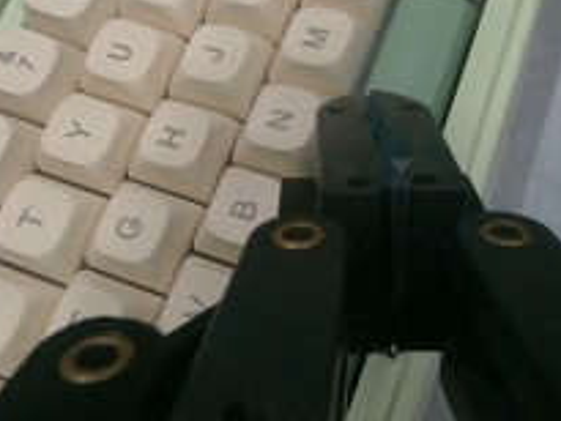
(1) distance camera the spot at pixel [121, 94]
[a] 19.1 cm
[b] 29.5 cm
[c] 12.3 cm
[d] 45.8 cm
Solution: c
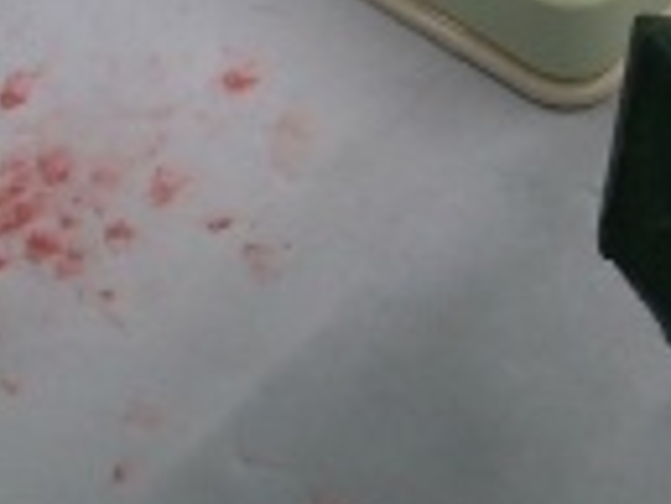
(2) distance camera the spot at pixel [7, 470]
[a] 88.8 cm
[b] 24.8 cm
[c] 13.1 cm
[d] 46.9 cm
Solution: c
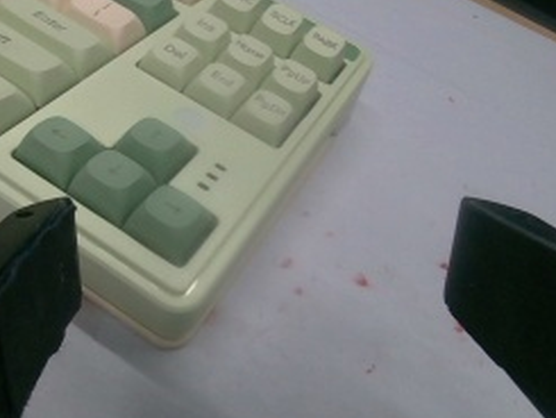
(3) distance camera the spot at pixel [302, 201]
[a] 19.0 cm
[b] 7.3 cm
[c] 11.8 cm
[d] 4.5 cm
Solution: a
